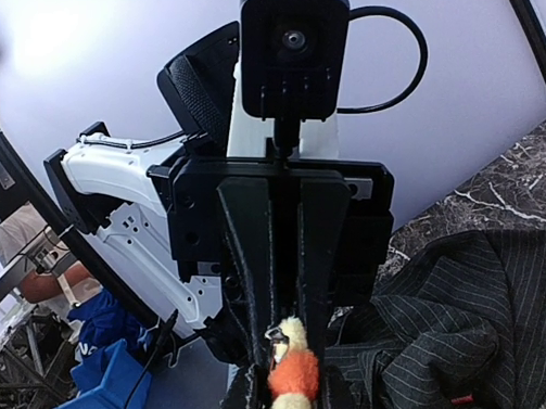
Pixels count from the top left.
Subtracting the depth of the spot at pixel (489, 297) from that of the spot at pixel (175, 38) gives 8.6 inches.
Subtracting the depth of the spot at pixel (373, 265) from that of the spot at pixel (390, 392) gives 5.0 inches.
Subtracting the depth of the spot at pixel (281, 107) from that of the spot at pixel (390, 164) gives 20.6 inches.
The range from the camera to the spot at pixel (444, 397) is 10.3 inches.
